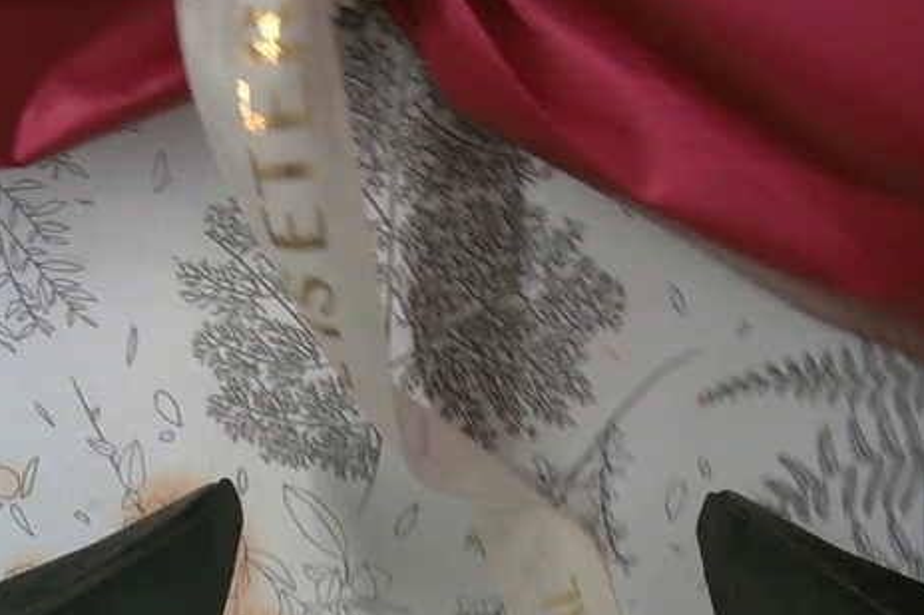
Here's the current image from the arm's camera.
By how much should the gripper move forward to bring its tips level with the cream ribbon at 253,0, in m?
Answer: 0.022 m
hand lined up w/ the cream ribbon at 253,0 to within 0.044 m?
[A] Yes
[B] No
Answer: B
